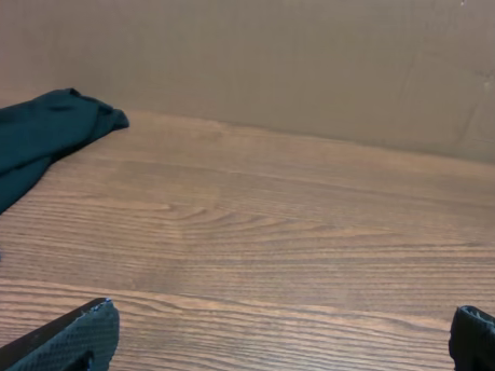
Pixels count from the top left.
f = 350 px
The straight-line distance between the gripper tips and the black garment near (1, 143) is 0.432 m.
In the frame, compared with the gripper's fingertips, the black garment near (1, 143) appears higher.
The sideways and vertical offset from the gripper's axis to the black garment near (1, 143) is 0.313 m to the left and 0.045 m down.
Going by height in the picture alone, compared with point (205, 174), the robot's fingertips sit lower.
